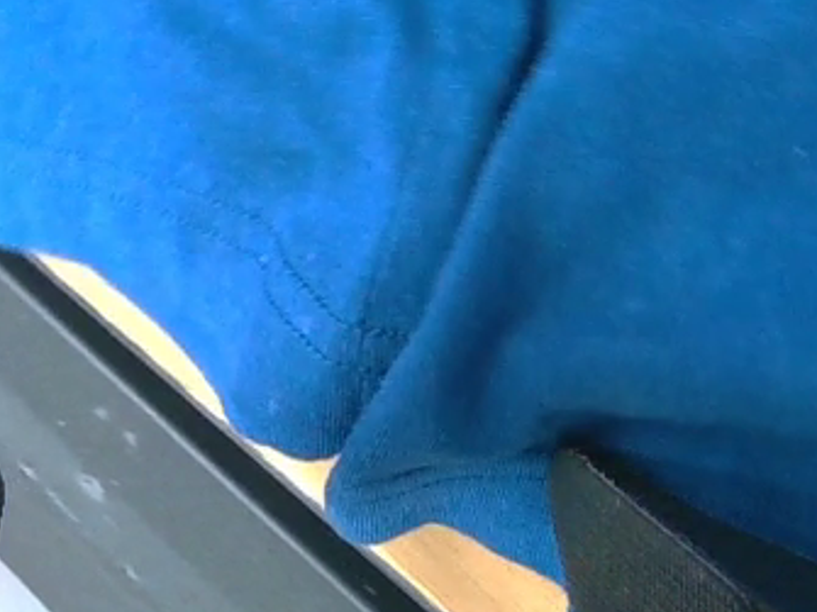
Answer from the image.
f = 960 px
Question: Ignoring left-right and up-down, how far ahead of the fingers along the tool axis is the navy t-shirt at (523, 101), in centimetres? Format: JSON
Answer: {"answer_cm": 1.9}

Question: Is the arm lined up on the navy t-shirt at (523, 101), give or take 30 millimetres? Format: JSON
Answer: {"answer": false}

